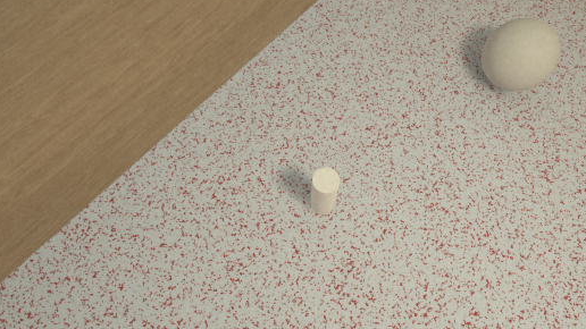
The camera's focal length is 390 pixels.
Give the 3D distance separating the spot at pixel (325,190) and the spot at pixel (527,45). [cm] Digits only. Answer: 22.2
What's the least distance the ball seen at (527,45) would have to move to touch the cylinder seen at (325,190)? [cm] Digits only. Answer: 19.0
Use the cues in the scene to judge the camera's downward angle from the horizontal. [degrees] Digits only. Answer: 66
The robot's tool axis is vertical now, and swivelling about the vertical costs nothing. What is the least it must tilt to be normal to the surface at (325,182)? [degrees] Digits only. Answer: 0
